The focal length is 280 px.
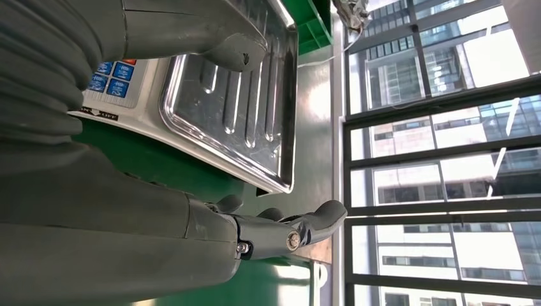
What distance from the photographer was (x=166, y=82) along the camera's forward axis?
0.256 meters

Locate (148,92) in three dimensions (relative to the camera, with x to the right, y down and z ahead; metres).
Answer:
(-0.113, -0.060, 0.255)

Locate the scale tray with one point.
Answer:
[256, 108]

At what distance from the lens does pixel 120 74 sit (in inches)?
9.88

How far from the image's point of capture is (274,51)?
1.487 feet

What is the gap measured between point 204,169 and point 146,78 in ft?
0.551

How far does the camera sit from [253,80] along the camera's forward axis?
15.54 inches

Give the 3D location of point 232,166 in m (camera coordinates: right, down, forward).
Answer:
(-0.045, 0.013, 0.337)

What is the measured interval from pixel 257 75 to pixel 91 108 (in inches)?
9.00

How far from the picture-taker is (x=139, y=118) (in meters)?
0.247

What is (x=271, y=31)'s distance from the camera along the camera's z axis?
45.1cm

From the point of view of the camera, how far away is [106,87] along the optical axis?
0.245m

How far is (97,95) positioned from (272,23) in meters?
0.317

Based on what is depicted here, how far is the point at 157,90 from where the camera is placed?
259mm
